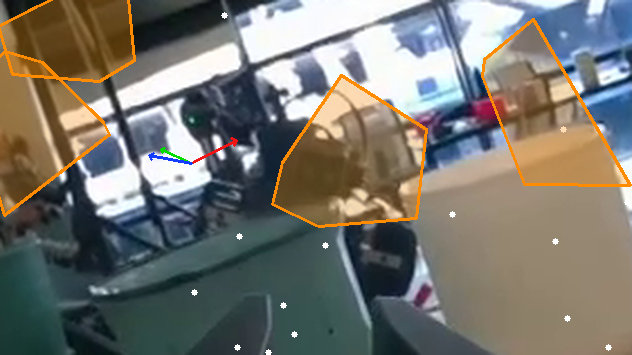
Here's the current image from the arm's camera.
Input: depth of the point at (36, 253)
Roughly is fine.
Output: 0.30 m
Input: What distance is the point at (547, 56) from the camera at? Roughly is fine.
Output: 4.96 m
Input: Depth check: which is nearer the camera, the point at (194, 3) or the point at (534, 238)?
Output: the point at (534, 238)
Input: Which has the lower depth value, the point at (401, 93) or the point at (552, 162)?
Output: the point at (552, 162)
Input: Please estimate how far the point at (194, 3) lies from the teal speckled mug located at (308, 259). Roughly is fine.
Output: 4.91 m
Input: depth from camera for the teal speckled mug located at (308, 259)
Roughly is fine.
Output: 0.26 m
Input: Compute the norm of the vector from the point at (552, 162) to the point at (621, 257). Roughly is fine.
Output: 0.05 m
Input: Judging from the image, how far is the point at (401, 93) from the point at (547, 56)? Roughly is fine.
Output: 0.98 m
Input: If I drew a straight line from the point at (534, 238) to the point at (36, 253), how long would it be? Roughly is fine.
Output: 0.20 m
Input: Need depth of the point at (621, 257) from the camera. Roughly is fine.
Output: 0.29 m
